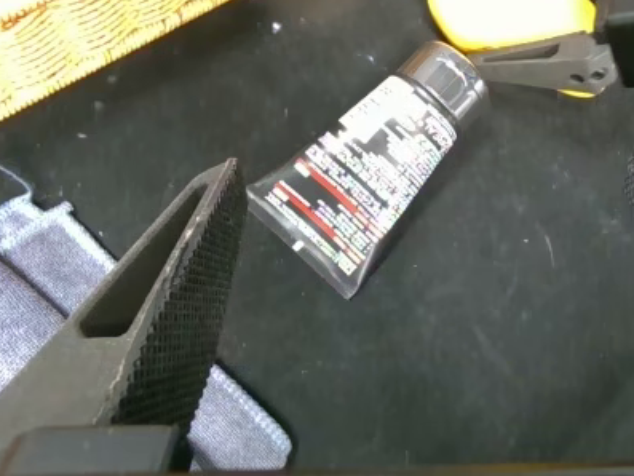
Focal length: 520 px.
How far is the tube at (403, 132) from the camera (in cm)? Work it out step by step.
Real size ≈ 13.1 cm
Edge pixels: (293, 250), (469, 62)
Apparent size = √((469 - 293)² + (250 - 62)²) = 258 px
Distance = focal length × real size / apparent size = 520 × 13.1 / 258 = 26.4 cm
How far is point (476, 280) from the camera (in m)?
0.276
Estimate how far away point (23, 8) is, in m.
0.204
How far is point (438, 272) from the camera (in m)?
0.273
